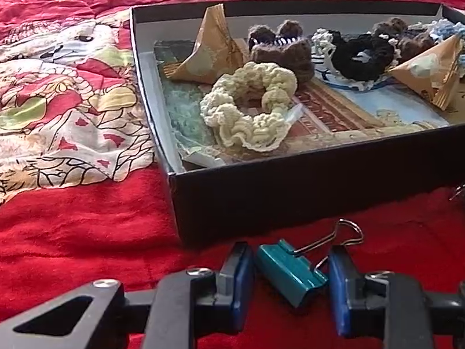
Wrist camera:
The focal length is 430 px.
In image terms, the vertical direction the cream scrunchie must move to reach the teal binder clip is down.
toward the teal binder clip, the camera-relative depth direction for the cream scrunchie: closer
